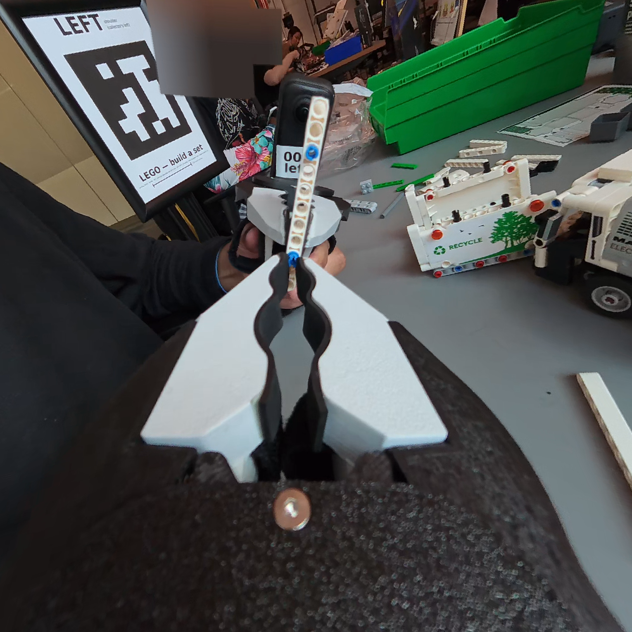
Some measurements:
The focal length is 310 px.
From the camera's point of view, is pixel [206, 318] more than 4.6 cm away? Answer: Yep
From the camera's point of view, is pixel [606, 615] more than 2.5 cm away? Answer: Yep
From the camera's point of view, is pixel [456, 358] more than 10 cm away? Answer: Yep
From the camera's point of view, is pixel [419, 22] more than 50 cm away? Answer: Yep
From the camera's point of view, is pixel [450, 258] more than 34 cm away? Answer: Nope
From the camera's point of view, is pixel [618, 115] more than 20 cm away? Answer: Yep
